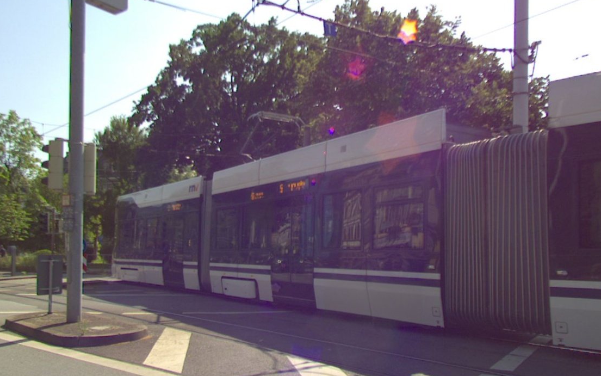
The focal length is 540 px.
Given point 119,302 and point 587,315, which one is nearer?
point 587,315

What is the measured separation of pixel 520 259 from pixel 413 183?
2.27m

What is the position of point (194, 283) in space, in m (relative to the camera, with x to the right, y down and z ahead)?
(-3.23, 2.83, 16.28)

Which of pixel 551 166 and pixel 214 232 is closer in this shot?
pixel 551 166

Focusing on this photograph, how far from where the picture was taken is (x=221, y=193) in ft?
49.7

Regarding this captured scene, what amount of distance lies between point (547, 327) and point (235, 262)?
862 cm

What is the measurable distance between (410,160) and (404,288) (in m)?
2.12

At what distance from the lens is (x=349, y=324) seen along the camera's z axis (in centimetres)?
1055

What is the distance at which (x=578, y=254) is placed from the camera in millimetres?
6985

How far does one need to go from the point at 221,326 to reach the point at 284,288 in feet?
6.44

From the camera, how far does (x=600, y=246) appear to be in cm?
664

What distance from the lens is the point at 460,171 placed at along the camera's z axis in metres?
8.39

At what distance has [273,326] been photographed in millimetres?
10623

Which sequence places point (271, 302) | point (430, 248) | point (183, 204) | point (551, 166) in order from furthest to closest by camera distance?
point (183, 204), point (271, 302), point (430, 248), point (551, 166)

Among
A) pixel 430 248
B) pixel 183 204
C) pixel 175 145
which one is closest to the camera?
pixel 430 248

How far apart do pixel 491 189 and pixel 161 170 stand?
37776 mm

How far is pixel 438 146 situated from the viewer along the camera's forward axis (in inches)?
347

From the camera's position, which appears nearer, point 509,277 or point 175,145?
point 509,277

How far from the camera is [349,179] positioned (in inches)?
414

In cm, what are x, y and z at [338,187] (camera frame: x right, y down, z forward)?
(74, 0, 1077)

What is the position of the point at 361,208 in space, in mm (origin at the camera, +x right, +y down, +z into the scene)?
(1468, 486, 13110)

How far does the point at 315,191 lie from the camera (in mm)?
11637

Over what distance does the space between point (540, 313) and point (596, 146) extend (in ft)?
7.34
